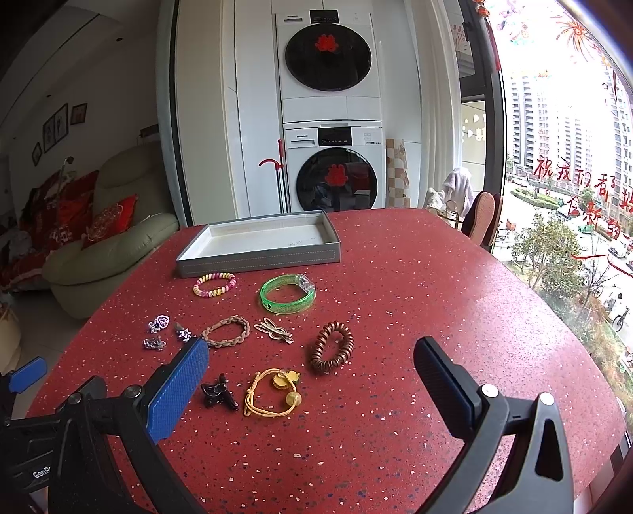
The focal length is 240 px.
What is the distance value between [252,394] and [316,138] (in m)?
1.392

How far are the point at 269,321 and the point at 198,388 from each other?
12.2cm

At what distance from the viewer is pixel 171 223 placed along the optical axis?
3.767 ft

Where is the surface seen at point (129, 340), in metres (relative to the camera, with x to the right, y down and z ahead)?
(-0.253, 0.099, 0.262)

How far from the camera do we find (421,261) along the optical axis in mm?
399

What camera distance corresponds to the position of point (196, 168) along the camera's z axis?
3.516 ft

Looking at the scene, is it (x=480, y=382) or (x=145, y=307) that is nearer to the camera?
(x=480, y=382)

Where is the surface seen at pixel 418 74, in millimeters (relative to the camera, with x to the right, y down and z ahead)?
(761, -1374, 1157)

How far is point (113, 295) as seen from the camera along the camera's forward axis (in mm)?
371

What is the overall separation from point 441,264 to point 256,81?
4.725ft

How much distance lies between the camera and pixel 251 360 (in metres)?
0.239

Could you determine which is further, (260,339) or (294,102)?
(294,102)

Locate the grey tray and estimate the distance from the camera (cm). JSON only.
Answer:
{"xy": [261, 259], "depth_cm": 39.9}

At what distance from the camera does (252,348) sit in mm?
253

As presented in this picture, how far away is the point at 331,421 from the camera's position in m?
0.173

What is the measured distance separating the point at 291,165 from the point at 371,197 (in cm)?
53.2

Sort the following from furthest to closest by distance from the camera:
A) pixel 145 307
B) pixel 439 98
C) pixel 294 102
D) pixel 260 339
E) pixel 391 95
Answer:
pixel 391 95
pixel 294 102
pixel 439 98
pixel 145 307
pixel 260 339

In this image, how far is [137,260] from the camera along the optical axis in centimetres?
92.9
